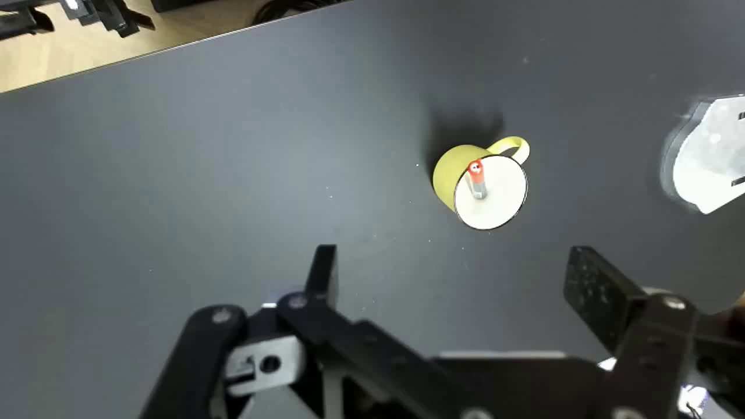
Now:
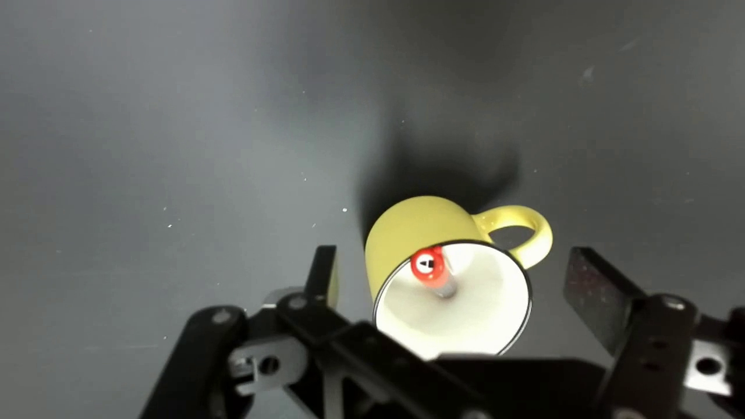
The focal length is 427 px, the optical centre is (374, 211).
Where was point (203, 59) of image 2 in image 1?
[336, 103]
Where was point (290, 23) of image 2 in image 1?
[374, 74]
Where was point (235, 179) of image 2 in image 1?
[359, 161]
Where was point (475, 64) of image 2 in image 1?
[467, 70]
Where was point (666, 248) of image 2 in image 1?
[598, 143]
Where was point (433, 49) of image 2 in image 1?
[445, 68]
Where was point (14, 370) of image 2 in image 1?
[260, 298]
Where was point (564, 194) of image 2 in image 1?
[531, 126]
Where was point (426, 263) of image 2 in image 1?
[475, 167]
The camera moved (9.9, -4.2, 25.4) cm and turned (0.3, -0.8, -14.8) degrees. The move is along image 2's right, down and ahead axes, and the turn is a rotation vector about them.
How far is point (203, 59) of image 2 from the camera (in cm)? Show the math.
Same point in image 1: (336, 103)
Lens distortion: small
Without the rotation = (336, 103) rotated by (-0.3, 0.8, 14.8) degrees = (370, 100)
Shift in x = 370 − 203 = 167 px
Pixels from centre = 370 − 374 = -4 px
Depth = (focal length × move right − pixels from centre × move ahead) / shift = (427 × 9.9 − (-4) × 25.4) / 167 = (4227.3 − (-101.6)) / 167 = 4328.9 / 167 = 25.9 cm
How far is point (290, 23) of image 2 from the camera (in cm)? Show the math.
Same point in image 1: (374, 74)
Lens distortion: small
Without the rotation = (374, 74) rotated by (-0.3, 0.8, 14.8) degrees = (415, 82)
Shift in x = 415 − 290 = 125 px
Pixels from centre = 415 − 374 = 41 px
Depth = (focal length × move right − pixels from centre × move ahead) / shift = (427 × 9.9 − 41 × 25.4) / 125 = (4227.3 − 1041.4) / 125 = 3185.9 / 125 = 25.5 cm
